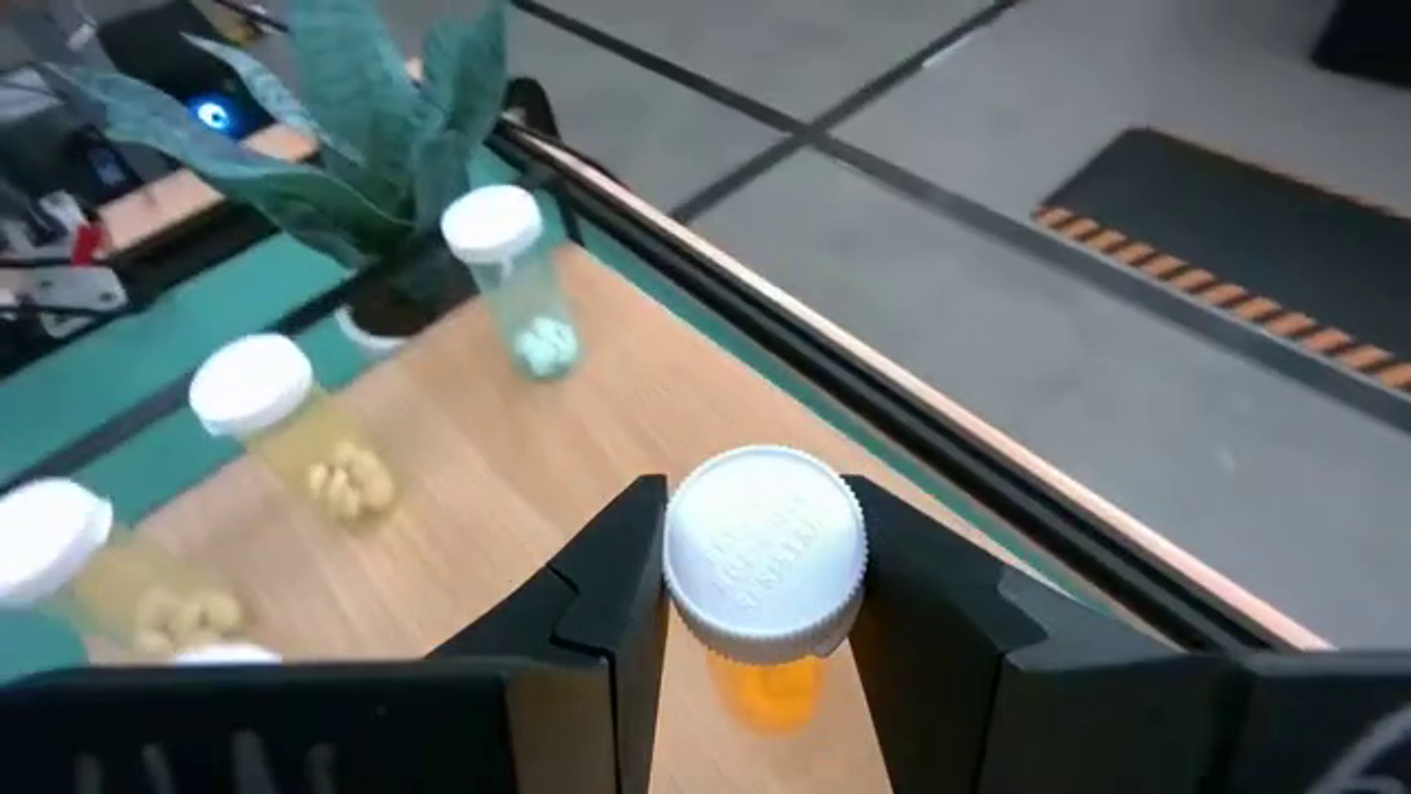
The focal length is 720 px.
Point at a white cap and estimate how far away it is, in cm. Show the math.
Pixel: (766, 539)
Edges: (765, 446), (765, 662)
Apparent size = 662 - 446 = 216 px
Physical size ~ 2.6 cm
Depth = focal length * physical size / apparent size = 720 * 2.6 / 216 = 8.7 cm
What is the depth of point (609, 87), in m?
2.370
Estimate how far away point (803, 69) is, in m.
2.258
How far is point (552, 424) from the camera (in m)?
0.229
